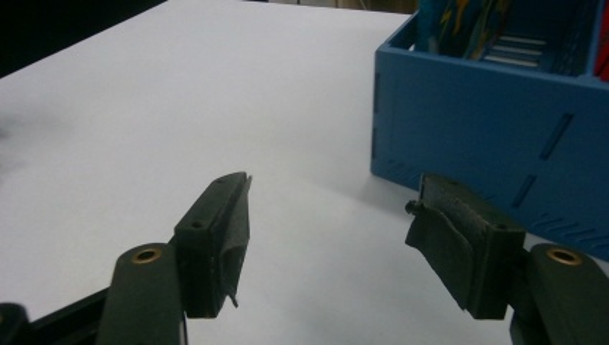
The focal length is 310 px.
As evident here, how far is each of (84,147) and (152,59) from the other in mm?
165

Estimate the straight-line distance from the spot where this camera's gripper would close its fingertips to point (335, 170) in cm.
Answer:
11.7

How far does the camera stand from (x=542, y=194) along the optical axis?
154mm

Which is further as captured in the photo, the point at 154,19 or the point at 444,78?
the point at 154,19

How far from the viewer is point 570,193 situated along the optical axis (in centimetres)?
14.5

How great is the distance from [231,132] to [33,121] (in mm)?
229

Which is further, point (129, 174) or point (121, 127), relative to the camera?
point (121, 127)

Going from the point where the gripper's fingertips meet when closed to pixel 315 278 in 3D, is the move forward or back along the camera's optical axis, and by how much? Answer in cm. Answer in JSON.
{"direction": "forward", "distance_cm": 6.1}

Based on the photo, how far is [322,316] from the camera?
0.158m

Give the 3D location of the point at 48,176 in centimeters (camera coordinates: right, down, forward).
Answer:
(-21.6, 0.3, 26.2)

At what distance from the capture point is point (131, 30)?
478 mm

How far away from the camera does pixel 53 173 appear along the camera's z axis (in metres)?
0.264

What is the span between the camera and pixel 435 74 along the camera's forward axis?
0.473 ft

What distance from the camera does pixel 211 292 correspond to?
0.071 m

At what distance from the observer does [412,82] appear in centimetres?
15.4

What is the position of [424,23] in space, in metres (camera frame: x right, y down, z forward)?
(0.065, -0.080, 0.168)

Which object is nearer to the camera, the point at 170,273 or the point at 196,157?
the point at 170,273

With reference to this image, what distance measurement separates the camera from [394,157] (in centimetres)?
19.5

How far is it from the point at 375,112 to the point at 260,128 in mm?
122

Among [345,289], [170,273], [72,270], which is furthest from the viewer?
[72,270]

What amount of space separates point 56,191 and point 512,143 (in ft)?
1.029

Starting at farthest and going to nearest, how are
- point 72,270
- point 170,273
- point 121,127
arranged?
point 121,127, point 72,270, point 170,273

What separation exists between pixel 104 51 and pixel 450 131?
476mm

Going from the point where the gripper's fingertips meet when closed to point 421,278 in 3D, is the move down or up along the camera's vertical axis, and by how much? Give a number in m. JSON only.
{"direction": "down", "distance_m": 0.050}

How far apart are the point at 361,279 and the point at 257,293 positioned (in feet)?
0.187

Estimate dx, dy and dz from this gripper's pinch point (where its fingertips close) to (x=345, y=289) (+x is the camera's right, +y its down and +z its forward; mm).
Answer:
(13, 56, 54)

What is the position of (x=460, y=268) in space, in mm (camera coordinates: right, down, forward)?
(39, 24, 77)
